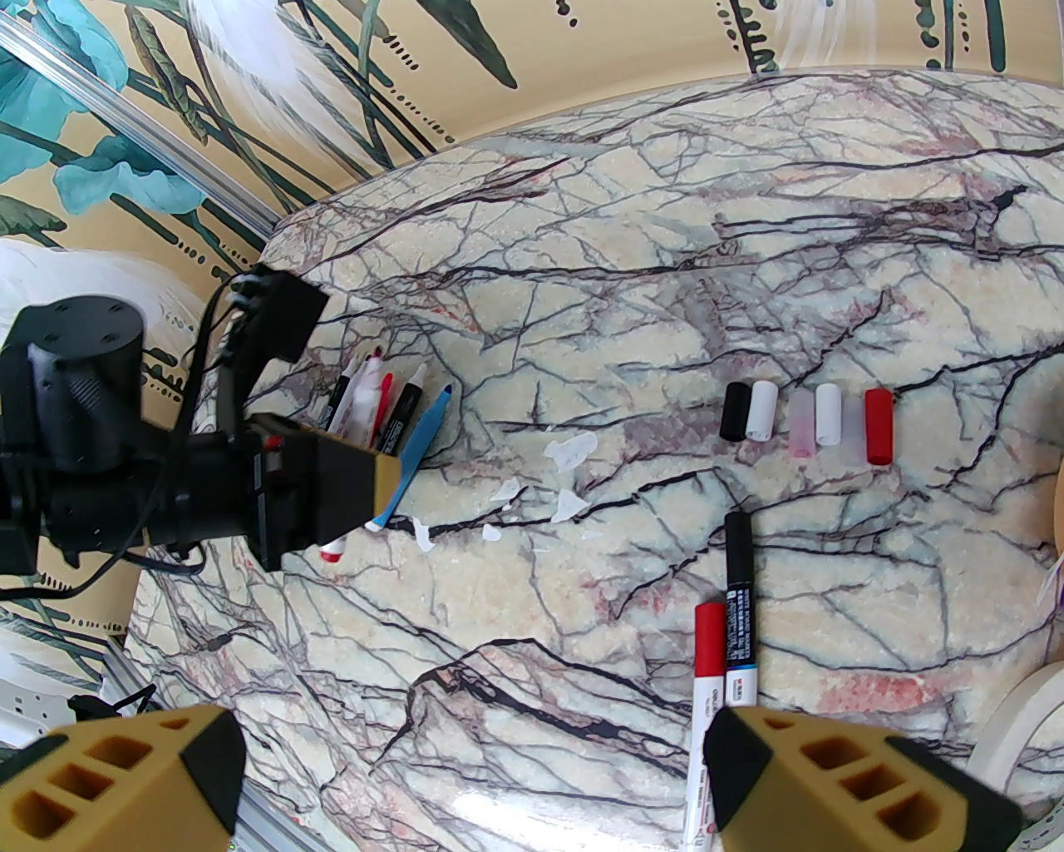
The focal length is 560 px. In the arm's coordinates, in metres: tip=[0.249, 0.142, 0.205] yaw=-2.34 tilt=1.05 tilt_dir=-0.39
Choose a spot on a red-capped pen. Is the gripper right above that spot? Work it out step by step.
Red-capped pen: at (709, 646)
Going straight down, the gripper lands at: (699, 680)
Offset right in the picture ≈ 0.006 m
Offset up in the picture ≈ 0.015 m
Picture right, in the arm's axes = (cos(yaw), sin(yaw)) = (cos(-2.34), sin(-2.34)) = (-0.696, -0.718)
Picture up, in the arm's axes = (-sin(yaw), cos(yaw)) = (0.718, -0.696)
Move = offset right × picture right + offset up × picture up = 0.006 × (-0.696, -0.718) + 0.015 × (0.718, -0.696) = (0.007, -0.015) m
New position = tip + move = (0.249, 0.142) + (0.007, -0.015) = (0.256, 0.127) m
Distance to move = √(0.007² + (-0.015)²) = 0.017 m
Lined up (within 0.02 m)? 0.017 < 0.02, so yes
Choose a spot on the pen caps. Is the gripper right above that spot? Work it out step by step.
Pen caps: at (806, 415)
Going straight down, the gripper lands at: (699, 680)
Offset right in the picture ≈ 0.077 m
Offset up in the picture ≈ 0.127 m
Picture right, in the arm's axes = (cos(yaw), sin(yaw)) = (cos(-2.34), sin(-2.34)) = (-0.696, -0.718)
Picture up, in the arm's axes = (-sin(yaw), cos(yaw)) = (0.718, -0.696)
Move = offset right × picture right + offset up × picture up = 0.077 × (-0.696, -0.718) + 0.127 × (0.718, -0.696) = (0.038, -0.144) m
New position = tip + move = (0.249, 0.142) + (0.038, -0.144) = (0.287, -0.002) m
Distance to move = √(0.038² + (-0.144)²) = 0.149 m
Lined up (within 0.02 m)? 0.149 ≥ 0.02, so no
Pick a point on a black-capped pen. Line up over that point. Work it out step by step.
Black-capped pen: at (736, 573)
Going straight down, the gripper lands at: (699, 680)
Offset right in the picture ≈ 0.023 m
Offset up in the picture ≈ 0.051 m
Picture right, in the arm's axes = (cos(yaw), sin(yaw)) = (cos(-2.34), sin(-2.34)) = (-0.696, -0.718)
Picture up, in the arm's axes = (-sin(yaw), cos(yaw)) = (0.718, -0.696)
Move = offset right × picture right + offset up × picture up = 0.023 × (-0.696, -0.718) + 0.051 × (0.718, -0.696) = (0.021, -0.052) m
New position = tip + move = (0.249, 0.142) + (0.021, -0.052) = (0.270, 0.090) m
Distance to move = √(0.021² + (-0.052)²) = 0.056 m
Already lined up (within 0.02 m)? 0.056 ≥ 0.02, so no
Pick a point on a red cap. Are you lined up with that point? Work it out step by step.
Red cap: at (877, 427)
Going straight down, the gripper lands at: (699, 680)
Offset right in the picture ≈ 0.115 m
Offset up in the picture ≈ 0.107 m
Picture right, in the arm's axes = (cos(yaw), sin(yaw)) = (cos(-2.34), sin(-2.34)) = (-0.696, -0.718)
Picture up, in the arm's axes = (-sin(yaw), cos(yaw)) = (0.718, -0.696)
Move = offset right × picture right + offset up × picture up = 0.115 × (-0.696, -0.718) + 0.107 × (0.718, -0.696) = (-0.003, -0.157) m
New position = tip + move = (0.249, 0.142) + (-0.003, -0.157) = (0.246, -0.015) m
Distance to move = √((-0.003)² + (-0.157)²) = 0.157 m
Lined up (within 0.02 m)? 0.157 ≥ 0.02, so no
